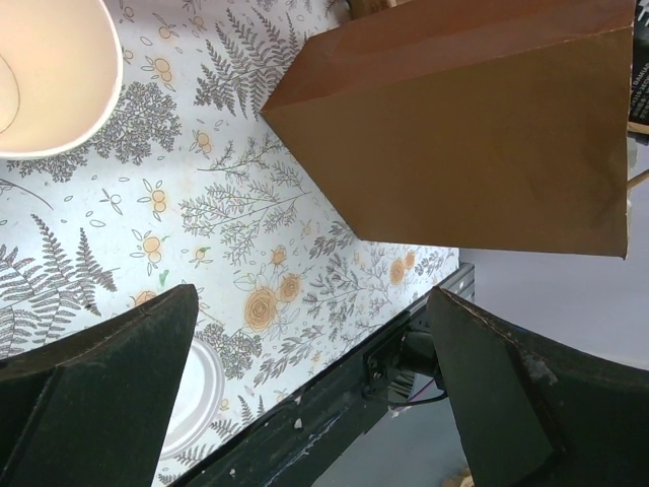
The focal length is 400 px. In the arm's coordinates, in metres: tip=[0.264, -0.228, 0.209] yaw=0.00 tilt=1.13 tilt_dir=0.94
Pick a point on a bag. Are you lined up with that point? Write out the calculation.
Bag: pixel (451, 124)
Going straight down, the gripper lands at: (97, 263)
Error right in the picture ~ 0.167 m
Error up in the picture ~ 0.098 m
Picture right, in the arm's axes = (cos(yaw), sin(yaw)) = (cos(0.00), sin(0.00)) = (1.000, 0.000)
Picture up, in the arm's axes = (-sin(yaw), cos(yaw)) = (0.000, 1.000)
Move = error right * picture right + error up * picture up = 0.167 * (1.000, 0.000) + 0.098 * (0.000, 1.000) = (0.167, 0.098) m
New position = tip + move = (0.264, -0.228) + (0.167, 0.098) = (0.431, -0.130) m
Distance to move = sqrt(0.167**2 + 0.098**2) = 0.194 m
Lined up (within 0.02 m)? 0.194 >= 0.02, so no
